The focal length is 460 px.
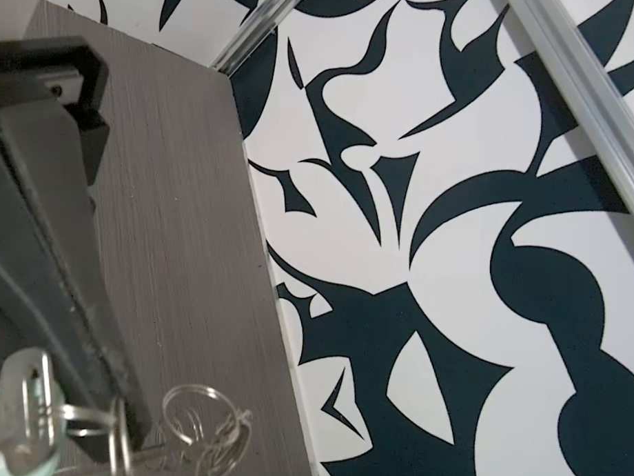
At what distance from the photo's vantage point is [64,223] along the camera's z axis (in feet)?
0.321

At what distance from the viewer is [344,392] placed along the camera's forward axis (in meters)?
0.657

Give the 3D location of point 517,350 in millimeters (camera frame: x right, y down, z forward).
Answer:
(188, 108, 554)

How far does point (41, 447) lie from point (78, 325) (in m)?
0.025

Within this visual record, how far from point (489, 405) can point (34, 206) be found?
1.795ft

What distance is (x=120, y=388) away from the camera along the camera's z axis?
0.313 feet

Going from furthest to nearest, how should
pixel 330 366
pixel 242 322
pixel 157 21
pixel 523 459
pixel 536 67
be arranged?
pixel 157 21 → pixel 330 366 → pixel 242 322 → pixel 536 67 → pixel 523 459

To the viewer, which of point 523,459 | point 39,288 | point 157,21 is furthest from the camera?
point 157,21

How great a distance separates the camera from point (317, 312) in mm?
699

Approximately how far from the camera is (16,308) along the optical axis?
0.288 ft

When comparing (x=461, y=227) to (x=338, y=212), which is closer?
(x=461, y=227)

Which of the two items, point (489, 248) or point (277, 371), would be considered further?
point (277, 371)

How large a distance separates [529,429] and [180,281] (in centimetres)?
39.0

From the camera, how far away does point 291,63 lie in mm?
801

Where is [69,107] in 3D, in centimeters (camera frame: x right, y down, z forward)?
(-7.8, -4.0, 13.5)

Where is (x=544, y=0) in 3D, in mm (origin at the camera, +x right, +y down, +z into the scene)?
(207, -218, 557)

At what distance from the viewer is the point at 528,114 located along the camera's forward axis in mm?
581

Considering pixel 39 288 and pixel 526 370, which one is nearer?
pixel 39 288

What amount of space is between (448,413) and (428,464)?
60 millimetres

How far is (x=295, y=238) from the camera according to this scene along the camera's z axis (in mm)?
745

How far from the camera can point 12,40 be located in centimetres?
11.3

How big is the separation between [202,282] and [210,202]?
129mm

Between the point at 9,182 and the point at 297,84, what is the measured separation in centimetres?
73.0
